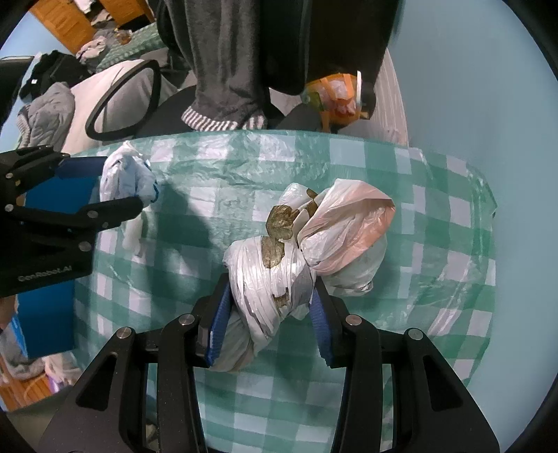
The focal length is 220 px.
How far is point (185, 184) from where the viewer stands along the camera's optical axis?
21.3 cm

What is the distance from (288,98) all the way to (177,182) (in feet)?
3.225

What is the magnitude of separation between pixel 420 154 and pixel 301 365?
0.801 feet

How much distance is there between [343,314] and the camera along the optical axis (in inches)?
3.12

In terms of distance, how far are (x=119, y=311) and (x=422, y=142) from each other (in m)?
0.652

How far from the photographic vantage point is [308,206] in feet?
0.380

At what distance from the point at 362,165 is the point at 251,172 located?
0.356 ft

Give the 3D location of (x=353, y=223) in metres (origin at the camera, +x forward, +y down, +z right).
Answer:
(0.104, -0.001, 0.043)

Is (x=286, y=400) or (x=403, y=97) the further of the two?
(x=403, y=97)

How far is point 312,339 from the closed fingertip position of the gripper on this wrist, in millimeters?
85

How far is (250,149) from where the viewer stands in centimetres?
20.8

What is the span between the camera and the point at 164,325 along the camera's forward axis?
0.191 m

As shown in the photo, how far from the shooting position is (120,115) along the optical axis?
755 mm

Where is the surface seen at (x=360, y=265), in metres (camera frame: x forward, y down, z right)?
(0.109, 0.021, 0.050)

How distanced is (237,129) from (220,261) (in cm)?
34.3

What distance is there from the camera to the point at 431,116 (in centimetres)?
33.0

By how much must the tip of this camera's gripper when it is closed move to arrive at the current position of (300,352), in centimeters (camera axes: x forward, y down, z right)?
(4.0, 7.8, 2.6)

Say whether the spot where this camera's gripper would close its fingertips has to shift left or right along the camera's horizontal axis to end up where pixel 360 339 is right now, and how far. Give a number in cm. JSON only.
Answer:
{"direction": "right", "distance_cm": 3.1}

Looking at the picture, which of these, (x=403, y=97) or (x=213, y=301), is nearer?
(x=213, y=301)

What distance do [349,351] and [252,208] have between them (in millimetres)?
154

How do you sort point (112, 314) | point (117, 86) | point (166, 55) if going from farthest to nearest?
point (166, 55) → point (117, 86) → point (112, 314)

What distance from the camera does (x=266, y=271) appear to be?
10.0 cm

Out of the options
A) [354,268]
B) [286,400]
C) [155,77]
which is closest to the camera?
[354,268]

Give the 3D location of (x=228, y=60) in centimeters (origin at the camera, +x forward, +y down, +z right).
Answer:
(35.4, -35.3, -8.8)

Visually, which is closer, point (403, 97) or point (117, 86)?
point (117, 86)

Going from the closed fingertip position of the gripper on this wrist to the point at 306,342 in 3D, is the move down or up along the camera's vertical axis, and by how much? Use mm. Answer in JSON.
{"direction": "down", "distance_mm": 67}

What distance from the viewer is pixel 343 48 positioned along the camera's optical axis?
0.615 m
